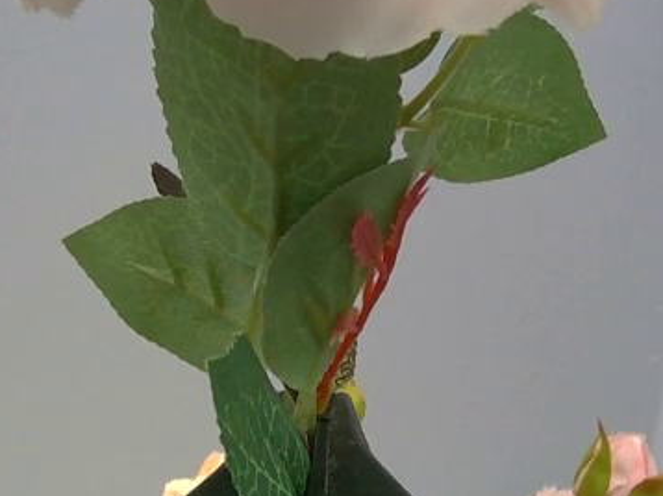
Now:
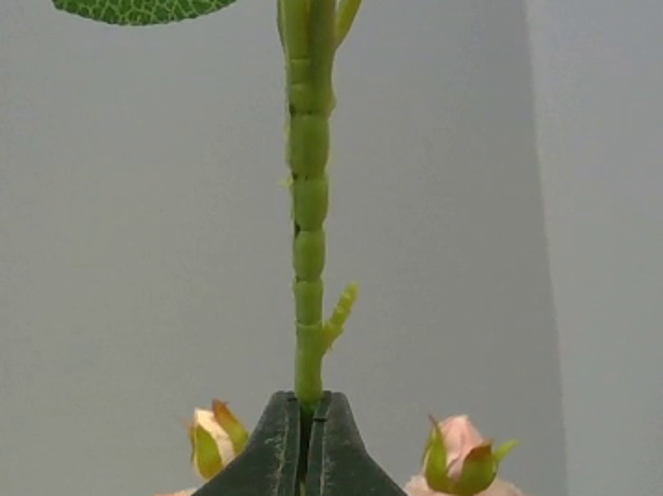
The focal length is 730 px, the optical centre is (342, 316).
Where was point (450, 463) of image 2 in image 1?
[614, 489]
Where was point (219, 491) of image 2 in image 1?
on the gripper
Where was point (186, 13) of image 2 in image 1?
moved
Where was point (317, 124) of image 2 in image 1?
moved
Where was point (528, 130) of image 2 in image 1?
out of view
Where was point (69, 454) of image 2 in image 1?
[130, 358]
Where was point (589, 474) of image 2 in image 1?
out of view
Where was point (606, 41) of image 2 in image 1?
out of view
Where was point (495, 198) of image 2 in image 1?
[647, 187]
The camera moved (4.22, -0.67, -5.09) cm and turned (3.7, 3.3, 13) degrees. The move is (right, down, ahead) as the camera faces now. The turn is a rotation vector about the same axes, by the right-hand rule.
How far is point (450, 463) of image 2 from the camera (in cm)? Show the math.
Same point in image 1: (614, 489)
Lens distortion: small
With the camera's turn undone = (614, 489) rotated by (-3.7, -3.3, -13) degrees = (608, 474)
Disparity in x = 608 - 450 = 158 px
Pixels from centre = 608 - 342 = 266 px
Depth = (focal length * move right - pixels from centre * move ahead) / disparity = (730 * 4.22 - 266 * (-5.09)) / 158 = (3080.6 - (-1353.94)) / 158 = 4434.54 / 158 = 28.1 cm
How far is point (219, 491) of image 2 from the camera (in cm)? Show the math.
Same point in image 1: it moves with the camera, so can't triangulate
Depth ≈ 9.5 cm
